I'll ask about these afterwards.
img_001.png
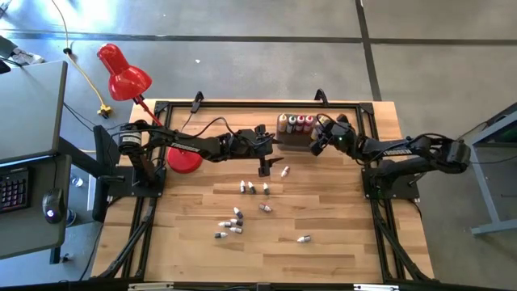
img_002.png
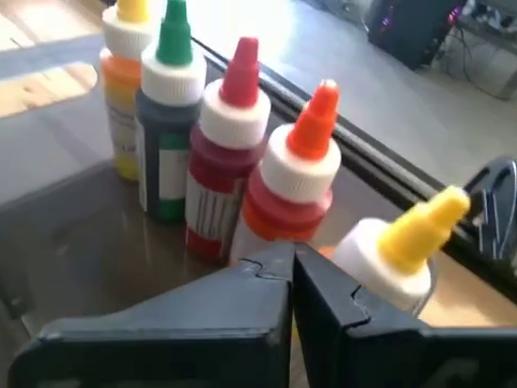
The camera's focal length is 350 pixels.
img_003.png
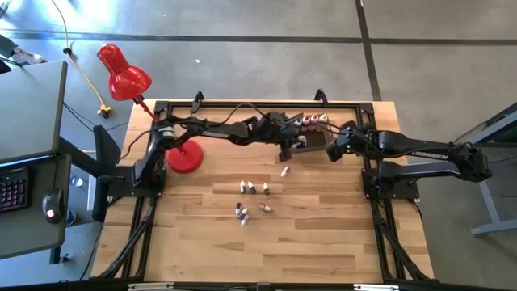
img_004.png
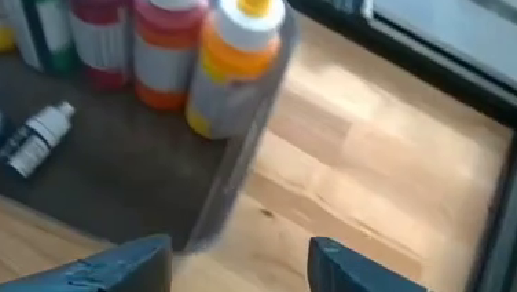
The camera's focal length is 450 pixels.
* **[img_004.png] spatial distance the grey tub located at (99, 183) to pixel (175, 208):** 44 mm.
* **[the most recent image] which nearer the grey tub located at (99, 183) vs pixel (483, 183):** The grey tub located at (99, 183).
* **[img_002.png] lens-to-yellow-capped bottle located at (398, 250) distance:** 95 mm.
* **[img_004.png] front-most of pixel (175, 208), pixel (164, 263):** Pixel (164, 263).
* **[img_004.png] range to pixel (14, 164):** 218 mm.
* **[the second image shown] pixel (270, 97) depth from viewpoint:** 293 mm.
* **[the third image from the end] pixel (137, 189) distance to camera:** 224 mm.
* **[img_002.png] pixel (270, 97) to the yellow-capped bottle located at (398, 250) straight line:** 222 mm.
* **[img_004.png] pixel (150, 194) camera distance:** 244 mm.
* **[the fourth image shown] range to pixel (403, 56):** 328 mm.
